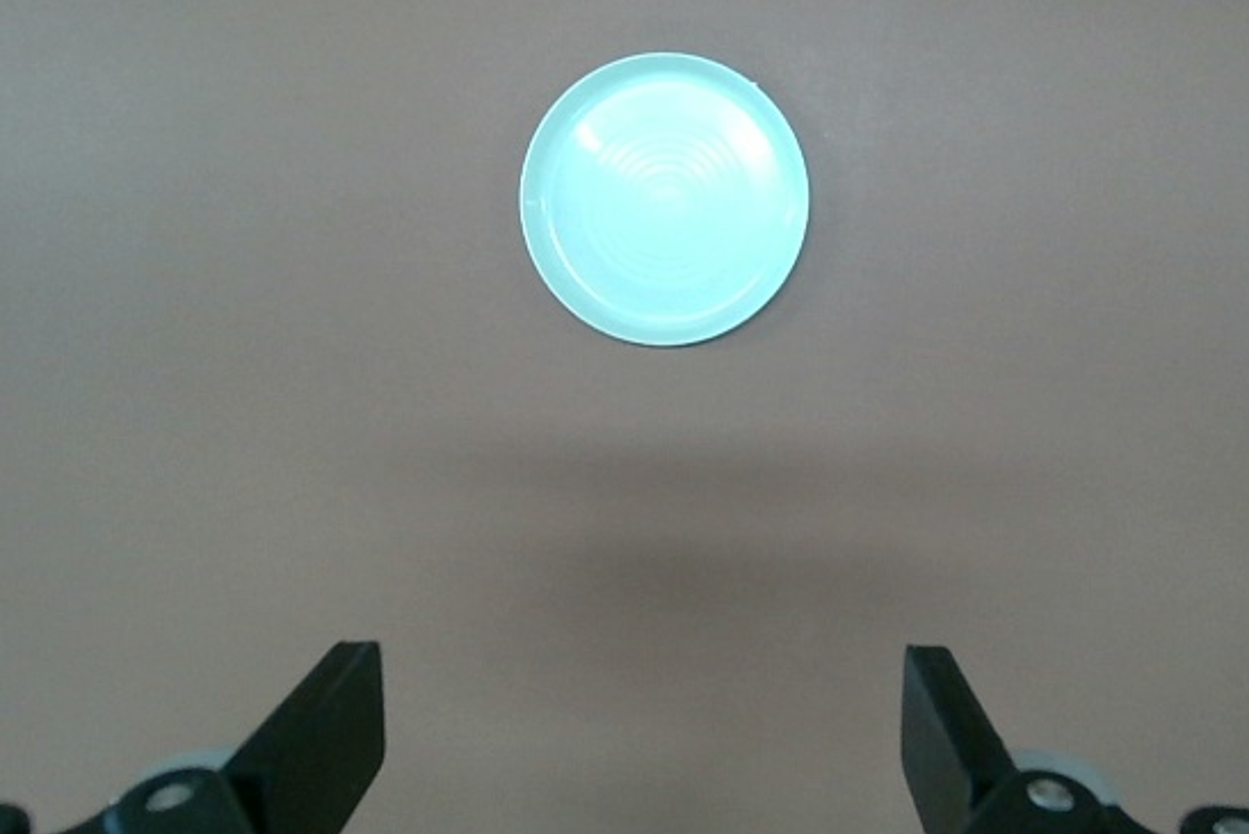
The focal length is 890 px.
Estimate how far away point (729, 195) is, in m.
0.572
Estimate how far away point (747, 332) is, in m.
0.580
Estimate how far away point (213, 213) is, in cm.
59.6
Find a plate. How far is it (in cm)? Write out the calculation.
Location: (665, 193)
Edges: (664, 53), (664, 343)
Size in the image = 343 - 53 = 290 px
Actual size ≈ 18.6 cm
Depth = focal length · actual size / size in the image = 890 · 18.6 / 290 = 57.1 cm
